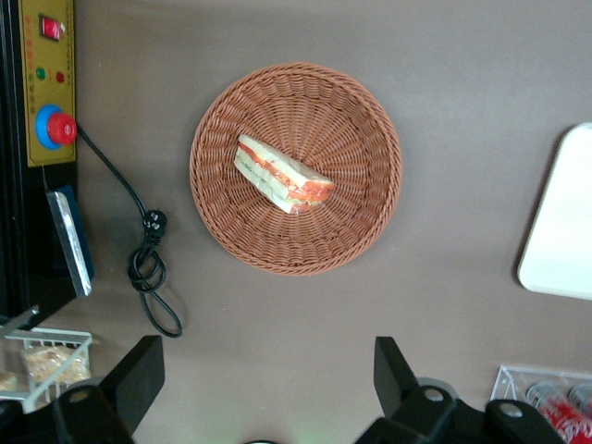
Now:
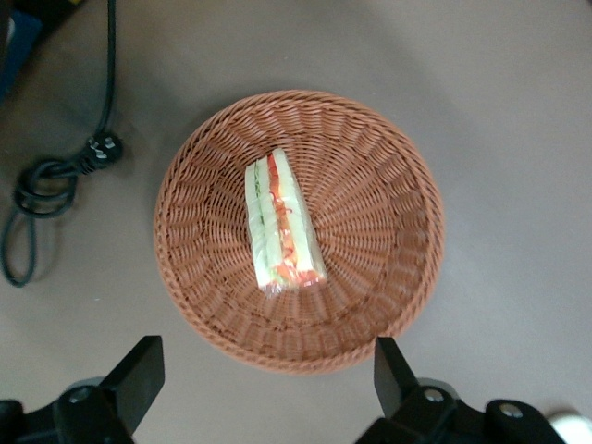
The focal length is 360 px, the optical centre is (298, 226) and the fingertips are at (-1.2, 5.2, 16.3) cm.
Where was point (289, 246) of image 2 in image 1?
[286, 179]
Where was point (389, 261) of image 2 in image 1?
[367, 163]
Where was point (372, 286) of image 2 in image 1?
[364, 186]
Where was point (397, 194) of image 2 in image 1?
[351, 113]
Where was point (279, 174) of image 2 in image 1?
[252, 148]
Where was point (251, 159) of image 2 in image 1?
[232, 155]
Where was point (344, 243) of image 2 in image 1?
[331, 163]
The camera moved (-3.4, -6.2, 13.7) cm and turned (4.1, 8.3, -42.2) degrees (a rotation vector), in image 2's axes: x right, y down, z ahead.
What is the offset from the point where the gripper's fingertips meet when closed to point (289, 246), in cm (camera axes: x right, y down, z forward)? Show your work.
Match in image 1: (286, 179)
Lens distortion: small
Without the rotation = (286, 179) rotated by (-4.1, -8.3, 42.2) degrees = (264, 188)
Shift in y = 188 − 246 = -58 px
Pixels from centre = 188 − 226 = -38 px
Depth = (focal length × move down − pixels from centre × move ahead) / shift = (360 × (-6.2) − (-38) × 13.7) / (-58) = (-2232 − (-520.6)) / (-58) = -1711.4 / (-58) = 29.5 cm
Right of the camera = (x − centre x) × depth / focal length = (289 − 298) × 29.5 / 360 = -0.7 cm
Down from the camera = (y − centre y) × depth / focal length = (246 − 226) × 29.5 / 360 = 1.6 cm
From the fingertips = (right, down, depth) − fingertips = (-0.7, 1.6, 29.5) − (-1.2, 5.2, 16.3) = (0.5, -3.6, 13.2) cm
Between the fingers? no
